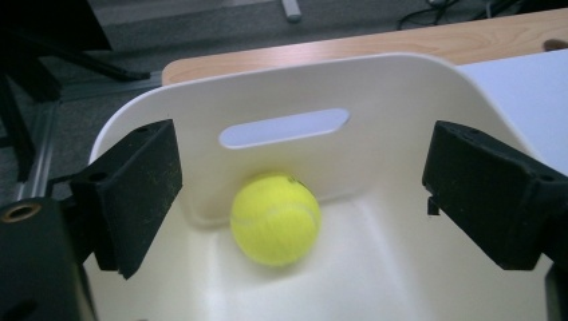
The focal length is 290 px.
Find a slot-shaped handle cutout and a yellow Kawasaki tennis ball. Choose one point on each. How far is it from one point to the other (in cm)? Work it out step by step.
Slot-shaped handle cutout: pixel (299, 126), depth ≈ 28.8 cm
Yellow Kawasaki tennis ball: pixel (275, 216), depth ≈ 19.7 cm
Offset across the image ≈ 7.5 cm
Depth offset = 28.8 - 19.7 = 9.1 cm
Straight-line distance = √(offset across the image² + depth offset²) = √(7.5² + 9.1²) = 11.8 cm
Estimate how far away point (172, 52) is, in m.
1.33
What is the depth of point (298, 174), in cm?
22.9
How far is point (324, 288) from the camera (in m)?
0.23
